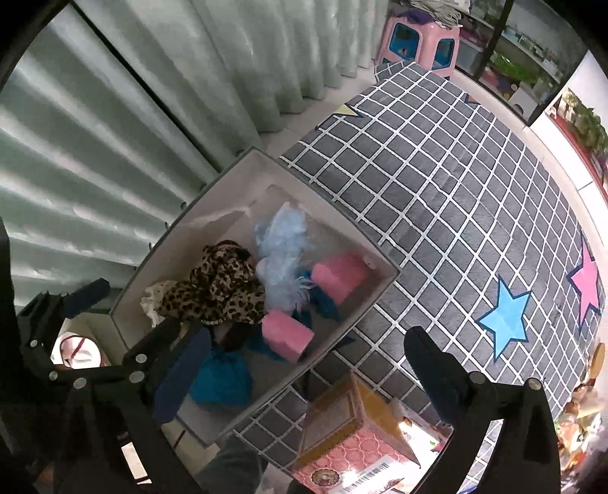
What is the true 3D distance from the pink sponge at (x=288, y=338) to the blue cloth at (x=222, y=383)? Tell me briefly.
It's about 117 millimeters.
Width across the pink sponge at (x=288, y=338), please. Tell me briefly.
47 millimeters
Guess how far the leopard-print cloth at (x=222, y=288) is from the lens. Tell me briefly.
I'd say 224 millimeters.
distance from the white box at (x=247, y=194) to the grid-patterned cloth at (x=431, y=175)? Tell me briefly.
Close to 274 millimeters.
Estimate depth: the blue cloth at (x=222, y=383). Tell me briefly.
It's roughly 236 millimeters from the lens.
